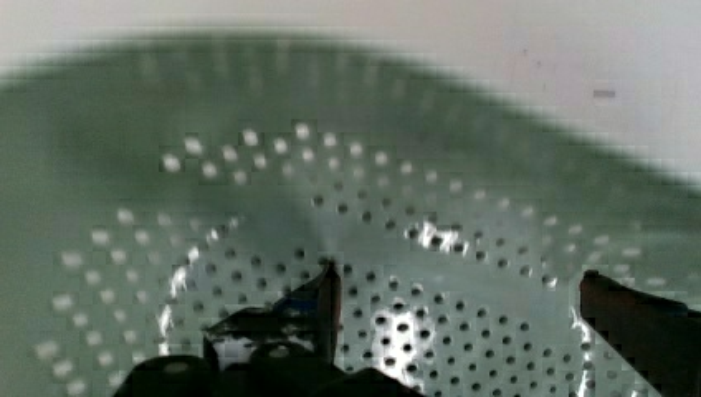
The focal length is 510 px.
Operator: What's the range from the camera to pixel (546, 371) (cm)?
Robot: 19 cm
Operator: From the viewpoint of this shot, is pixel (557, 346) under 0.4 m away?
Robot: yep
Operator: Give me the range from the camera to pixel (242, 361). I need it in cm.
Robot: 11 cm
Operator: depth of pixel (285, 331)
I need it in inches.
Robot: 4 in
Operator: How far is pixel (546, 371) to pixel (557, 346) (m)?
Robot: 0.01 m
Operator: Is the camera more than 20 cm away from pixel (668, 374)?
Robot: nope
